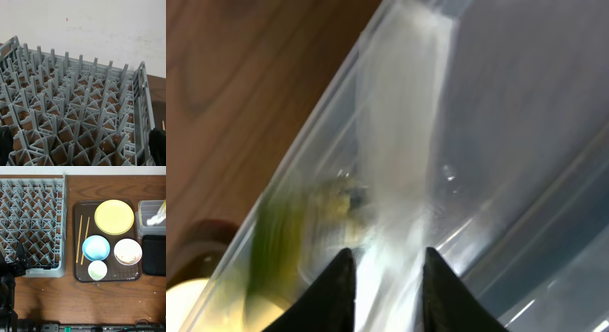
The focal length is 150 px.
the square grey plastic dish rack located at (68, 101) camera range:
46 cm
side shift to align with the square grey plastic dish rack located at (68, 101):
left: 3 cm
